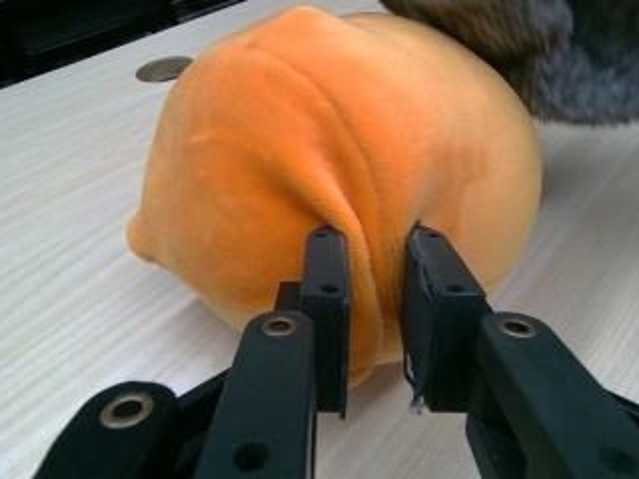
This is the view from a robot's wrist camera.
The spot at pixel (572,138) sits 25.4 centimeters from the camera.
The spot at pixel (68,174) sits 26.8 centimeters from the camera.
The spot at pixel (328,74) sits 11.6 centimeters from the camera.
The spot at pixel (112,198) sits 24.7 centimeters from the camera.
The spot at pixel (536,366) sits 6.0 centimeters from the camera.
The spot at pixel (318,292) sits 7.6 centimeters from the camera.
